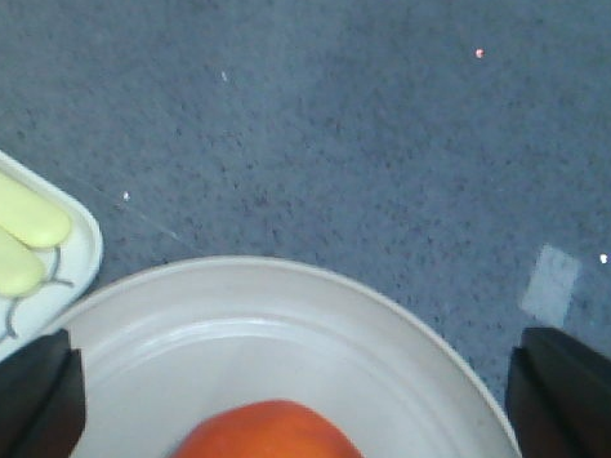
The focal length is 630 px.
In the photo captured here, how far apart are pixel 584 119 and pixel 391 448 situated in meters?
0.264

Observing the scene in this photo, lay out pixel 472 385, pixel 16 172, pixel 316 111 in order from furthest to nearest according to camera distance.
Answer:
pixel 316 111 → pixel 16 172 → pixel 472 385

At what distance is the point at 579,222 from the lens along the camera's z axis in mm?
345

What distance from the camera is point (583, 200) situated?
35.6cm

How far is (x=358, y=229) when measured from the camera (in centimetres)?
31.4

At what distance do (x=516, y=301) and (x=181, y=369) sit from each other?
0.161 m

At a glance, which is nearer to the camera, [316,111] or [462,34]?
[316,111]

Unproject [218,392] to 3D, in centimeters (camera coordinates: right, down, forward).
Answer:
(-3.4, 6.4, 24.6)

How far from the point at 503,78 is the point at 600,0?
15.7cm

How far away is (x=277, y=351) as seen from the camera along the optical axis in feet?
0.844

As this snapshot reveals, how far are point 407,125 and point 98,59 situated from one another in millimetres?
181

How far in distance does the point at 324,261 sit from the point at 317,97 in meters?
0.118

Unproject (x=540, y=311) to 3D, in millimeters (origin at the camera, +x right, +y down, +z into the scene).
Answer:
(111, 39, 302)

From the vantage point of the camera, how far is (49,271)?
0.859 feet

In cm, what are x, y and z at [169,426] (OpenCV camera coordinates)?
(-5.0, 7.3, 23.5)

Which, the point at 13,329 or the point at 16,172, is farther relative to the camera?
the point at 16,172

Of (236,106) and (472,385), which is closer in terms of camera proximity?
(472,385)

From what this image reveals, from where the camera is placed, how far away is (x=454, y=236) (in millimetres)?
322

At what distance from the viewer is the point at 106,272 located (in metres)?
0.274

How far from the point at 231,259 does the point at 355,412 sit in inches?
3.05

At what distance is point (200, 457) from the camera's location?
182 millimetres

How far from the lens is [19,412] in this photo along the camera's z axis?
84 mm

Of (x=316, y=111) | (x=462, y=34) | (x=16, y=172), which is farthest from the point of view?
(x=462, y=34)
